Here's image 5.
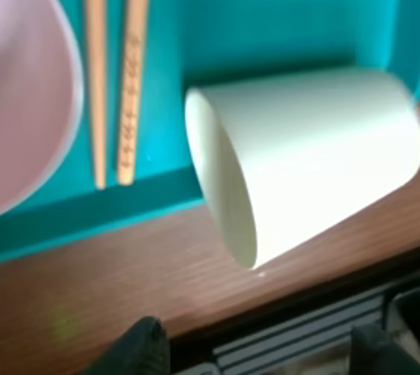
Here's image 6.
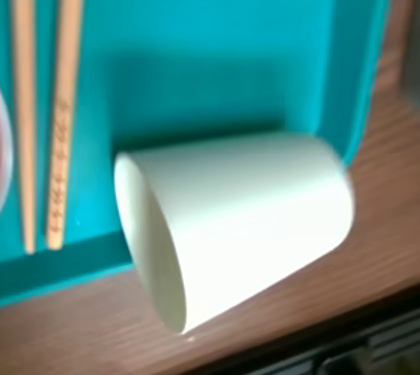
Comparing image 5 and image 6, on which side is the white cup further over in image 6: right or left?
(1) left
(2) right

1

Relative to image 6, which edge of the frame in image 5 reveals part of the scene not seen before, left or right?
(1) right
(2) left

2

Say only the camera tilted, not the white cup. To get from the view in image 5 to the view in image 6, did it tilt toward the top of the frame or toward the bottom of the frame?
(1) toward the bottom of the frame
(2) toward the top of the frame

2

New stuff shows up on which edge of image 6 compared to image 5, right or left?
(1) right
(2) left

1

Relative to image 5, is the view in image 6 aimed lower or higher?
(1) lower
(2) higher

2

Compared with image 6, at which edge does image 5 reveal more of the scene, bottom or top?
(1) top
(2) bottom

2

